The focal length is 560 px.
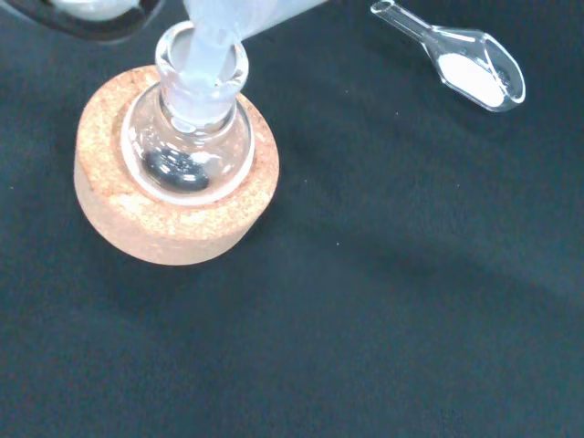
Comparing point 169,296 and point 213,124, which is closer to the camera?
point 213,124

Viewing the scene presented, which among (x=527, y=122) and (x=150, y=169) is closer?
(x=150, y=169)

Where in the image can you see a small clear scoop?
[465, 68]

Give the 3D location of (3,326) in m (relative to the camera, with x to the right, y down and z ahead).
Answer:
(-0.102, 0.037, 0.198)

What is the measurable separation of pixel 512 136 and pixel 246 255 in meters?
0.195

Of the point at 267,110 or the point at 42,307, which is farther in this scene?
the point at 267,110

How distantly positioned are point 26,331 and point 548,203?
28.4 centimetres

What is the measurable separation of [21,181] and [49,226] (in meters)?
0.022

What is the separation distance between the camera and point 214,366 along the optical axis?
22.0 cm

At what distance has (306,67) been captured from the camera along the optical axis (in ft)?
0.984

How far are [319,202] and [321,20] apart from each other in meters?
0.115

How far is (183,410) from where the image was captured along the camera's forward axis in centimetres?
21.0

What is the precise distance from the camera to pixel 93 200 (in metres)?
0.205

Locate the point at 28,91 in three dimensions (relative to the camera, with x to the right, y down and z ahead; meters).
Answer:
(-0.111, -0.053, 0.234)

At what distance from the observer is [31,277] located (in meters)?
0.207

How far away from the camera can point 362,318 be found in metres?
0.254

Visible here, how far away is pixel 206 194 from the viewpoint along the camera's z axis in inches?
8.28

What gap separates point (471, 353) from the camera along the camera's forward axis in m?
0.270
